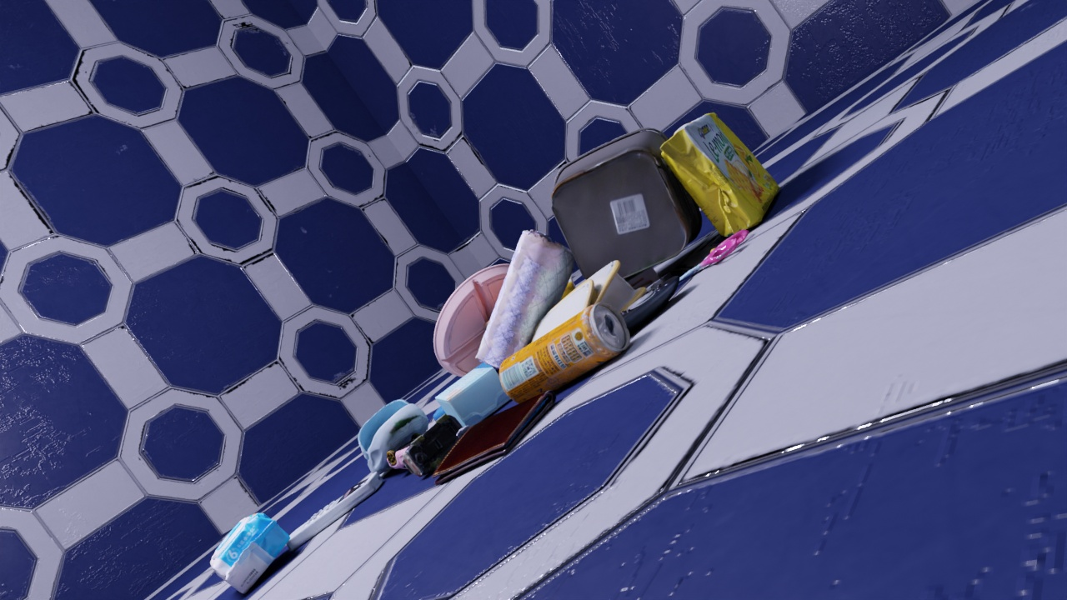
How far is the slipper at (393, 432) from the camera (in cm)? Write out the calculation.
Opposite edges: (423, 410), (368, 468)
True span across the view ≈ 11.4 cm
Span in pixels = √((423 - 368)² + (468 - 410)²) = 80 px
Focal length ≈ 760 px
Distance from the camera = focal length × true span / span in pixels = 760 × 11.4 / 80 = 108.3 cm
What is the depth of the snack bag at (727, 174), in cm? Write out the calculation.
Opposite edges: (682, 125), (759, 223)
True span across the view ≈ 17.2 cm
Span in pixels = √((759 - 682)² + (223 - 125)²) = 125 px
Distance from the camera = focal length × true span / span in pixels = 760 × 17.2 / 125 = 104.6 cm
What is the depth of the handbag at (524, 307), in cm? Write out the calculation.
Opposite edges: (546, 236), (496, 368)
True span across the view ≈ 19.7 cm
Span in pixels = √((546 - 496)² + (368 - 236)²) = 141 px
Distance from the camera = focal length × true span / span in pixels = 760 × 19.7 / 141 = 106.2 cm
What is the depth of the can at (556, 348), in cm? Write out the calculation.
Opposite edges: (504, 391), (624, 319)
True span across the view ≈ 14.8 cm
Span in pixels = √((624 - 504)² + (391 - 319)²) = 140 px
Distance from the camera = focal length × true span / span in pixels = 760 × 14.8 / 140 = 80.3 cm
